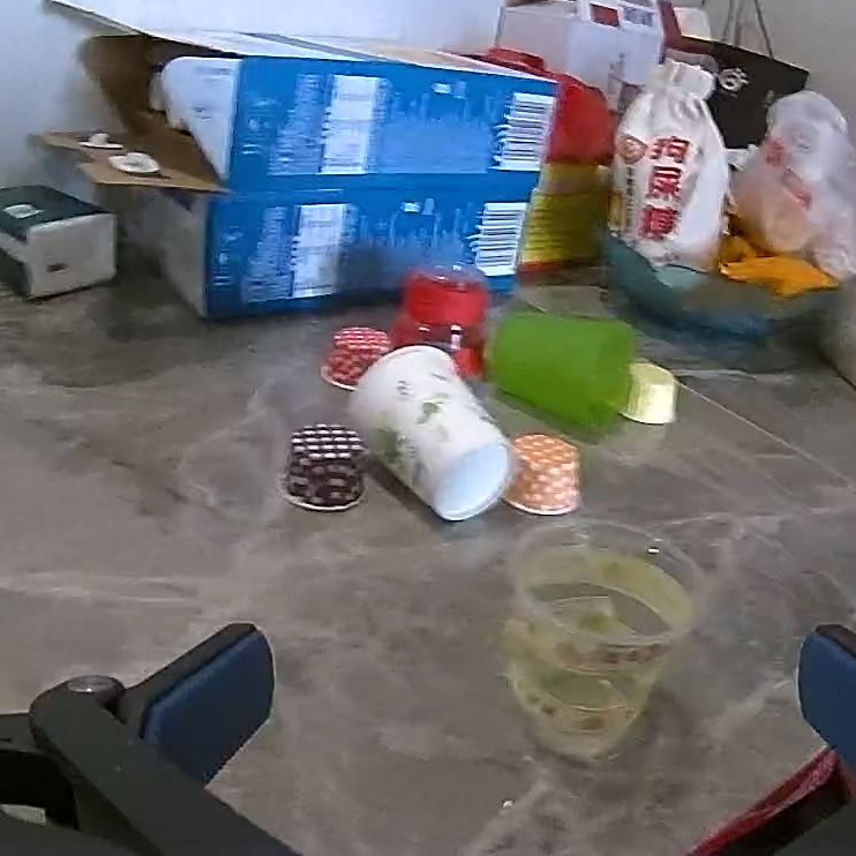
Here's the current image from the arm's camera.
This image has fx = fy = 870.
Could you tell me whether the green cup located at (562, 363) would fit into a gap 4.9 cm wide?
no
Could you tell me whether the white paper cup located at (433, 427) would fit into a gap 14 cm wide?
yes
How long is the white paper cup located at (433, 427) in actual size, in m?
My estimate is 0.101 m.
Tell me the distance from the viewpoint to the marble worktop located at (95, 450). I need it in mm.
451 mm from the camera.
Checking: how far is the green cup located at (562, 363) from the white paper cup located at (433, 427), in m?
About 0.141 m apart.
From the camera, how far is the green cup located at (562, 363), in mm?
558 mm or so.
